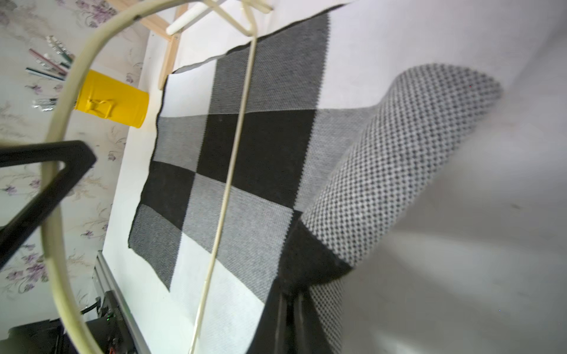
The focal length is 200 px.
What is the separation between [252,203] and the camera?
18.0 centimetres

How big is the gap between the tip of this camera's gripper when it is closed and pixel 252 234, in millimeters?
86

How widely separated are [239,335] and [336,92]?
197 millimetres

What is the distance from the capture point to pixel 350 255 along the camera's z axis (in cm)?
7.5

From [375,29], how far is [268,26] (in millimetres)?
135

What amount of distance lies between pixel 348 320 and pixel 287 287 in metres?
0.067

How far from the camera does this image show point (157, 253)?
0.298m

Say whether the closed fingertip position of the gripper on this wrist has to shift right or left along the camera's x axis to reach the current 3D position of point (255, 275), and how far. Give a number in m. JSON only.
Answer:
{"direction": "left", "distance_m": 0.025}

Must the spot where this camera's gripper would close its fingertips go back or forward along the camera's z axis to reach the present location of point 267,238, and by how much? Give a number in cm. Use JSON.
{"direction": "forward", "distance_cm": 6.8}

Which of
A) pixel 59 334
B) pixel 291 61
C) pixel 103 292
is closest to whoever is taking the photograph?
pixel 291 61

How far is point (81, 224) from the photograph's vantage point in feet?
1.846

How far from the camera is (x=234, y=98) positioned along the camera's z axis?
8.89 inches

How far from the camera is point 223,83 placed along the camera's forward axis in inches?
9.71

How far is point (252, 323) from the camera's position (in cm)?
16.1

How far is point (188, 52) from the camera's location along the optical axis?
36.7 centimetres

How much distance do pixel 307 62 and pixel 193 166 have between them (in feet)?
0.617

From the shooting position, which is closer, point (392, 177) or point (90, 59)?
point (392, 177)

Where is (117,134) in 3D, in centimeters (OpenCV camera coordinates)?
(-51.1, -11.9, 60.3)

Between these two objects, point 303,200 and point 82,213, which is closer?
point 303,200

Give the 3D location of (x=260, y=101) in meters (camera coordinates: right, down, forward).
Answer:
(-0.024, -0.068, 0.195)

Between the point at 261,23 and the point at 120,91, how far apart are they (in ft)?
1.345

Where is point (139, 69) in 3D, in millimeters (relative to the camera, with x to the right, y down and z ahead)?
(-464, -317, 631)

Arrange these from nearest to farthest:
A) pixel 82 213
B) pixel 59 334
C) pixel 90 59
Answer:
1. pixel 90 59
2. pixel 59 334
3. pixel 82 213

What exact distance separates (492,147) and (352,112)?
0.071 m

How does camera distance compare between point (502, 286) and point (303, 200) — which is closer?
point (502, 286)

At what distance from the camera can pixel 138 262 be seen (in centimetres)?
36.6

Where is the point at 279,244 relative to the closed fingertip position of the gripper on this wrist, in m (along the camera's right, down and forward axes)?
(-0.005, -0.001, 0.059)
